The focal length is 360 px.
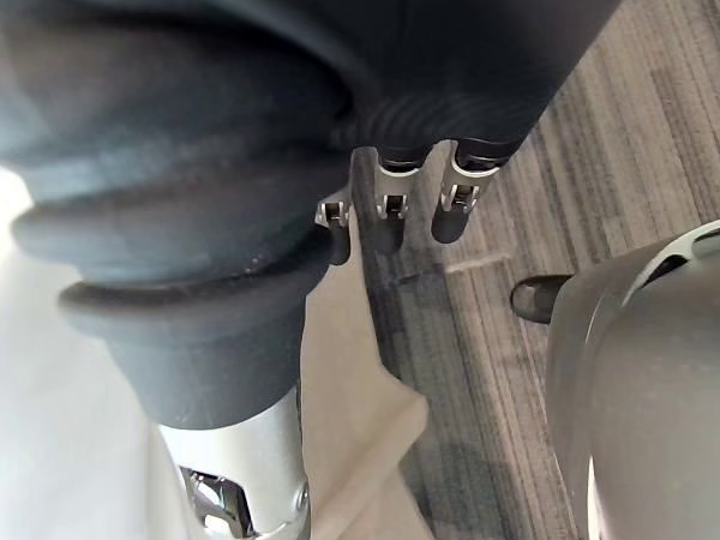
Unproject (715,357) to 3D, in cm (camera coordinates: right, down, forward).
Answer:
(8.0, 2.0, 8.4)

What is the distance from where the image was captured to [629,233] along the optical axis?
0.494 metres

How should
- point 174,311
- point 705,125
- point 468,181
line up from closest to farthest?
point 174,311, point 468,181, point 705,125

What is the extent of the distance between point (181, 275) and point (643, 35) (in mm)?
684

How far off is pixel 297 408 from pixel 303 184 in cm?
4.8

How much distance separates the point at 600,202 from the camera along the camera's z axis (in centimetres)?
50.8

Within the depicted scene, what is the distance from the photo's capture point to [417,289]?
0.580m

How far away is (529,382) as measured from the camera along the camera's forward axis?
516 mm

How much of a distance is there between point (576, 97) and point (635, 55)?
84 mm

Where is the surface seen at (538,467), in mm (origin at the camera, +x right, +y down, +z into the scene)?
(248, 275, 507)

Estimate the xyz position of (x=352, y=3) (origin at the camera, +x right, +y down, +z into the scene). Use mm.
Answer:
(-1, -34, 47)

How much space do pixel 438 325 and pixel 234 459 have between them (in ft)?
1.701

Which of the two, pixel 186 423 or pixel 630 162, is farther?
pixel 630 162

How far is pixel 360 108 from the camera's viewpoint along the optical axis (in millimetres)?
64

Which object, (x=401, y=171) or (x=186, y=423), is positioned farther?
(x=401, y=171)

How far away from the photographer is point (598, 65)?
0.522m

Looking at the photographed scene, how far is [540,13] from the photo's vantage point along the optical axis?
5.6 cm

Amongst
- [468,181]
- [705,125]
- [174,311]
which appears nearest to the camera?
[174,311]

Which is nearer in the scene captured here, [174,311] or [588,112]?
[174,311]

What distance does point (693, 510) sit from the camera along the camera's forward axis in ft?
0.224

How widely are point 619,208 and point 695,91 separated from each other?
16.9cm

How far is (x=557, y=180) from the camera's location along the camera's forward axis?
529 millimetres

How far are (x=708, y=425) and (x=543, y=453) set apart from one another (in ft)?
1.699
